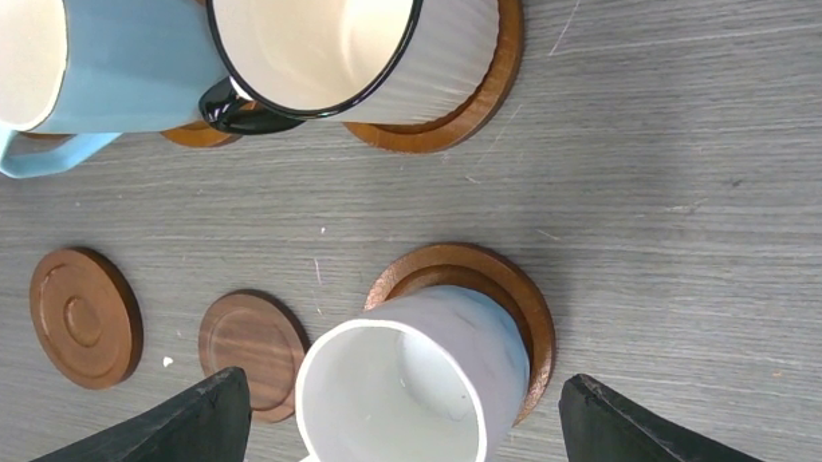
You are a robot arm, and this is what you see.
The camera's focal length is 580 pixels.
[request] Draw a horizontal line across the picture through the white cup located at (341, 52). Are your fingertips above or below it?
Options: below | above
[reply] below
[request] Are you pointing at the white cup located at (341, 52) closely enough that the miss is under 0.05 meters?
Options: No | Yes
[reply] Yes
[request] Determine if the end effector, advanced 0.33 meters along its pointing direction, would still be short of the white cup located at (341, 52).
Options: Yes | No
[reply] No
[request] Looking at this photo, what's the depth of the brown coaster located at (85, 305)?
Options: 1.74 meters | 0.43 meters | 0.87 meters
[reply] 0.43 meters
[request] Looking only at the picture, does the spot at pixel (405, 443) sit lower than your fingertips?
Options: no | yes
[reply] yes
